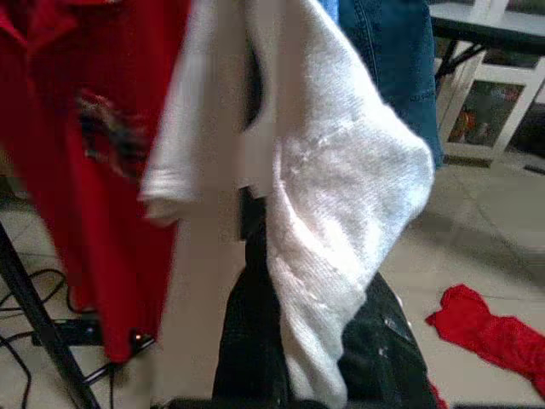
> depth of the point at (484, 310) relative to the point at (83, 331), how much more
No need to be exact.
That's about 16 cm.
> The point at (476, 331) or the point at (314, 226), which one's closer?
The point at (314, 226) is closest.
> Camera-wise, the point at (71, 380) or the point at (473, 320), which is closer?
The point at (71, 380) is the nearer one.
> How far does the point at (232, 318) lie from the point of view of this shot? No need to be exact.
The point at (232, 318) sits about 6 cm away.
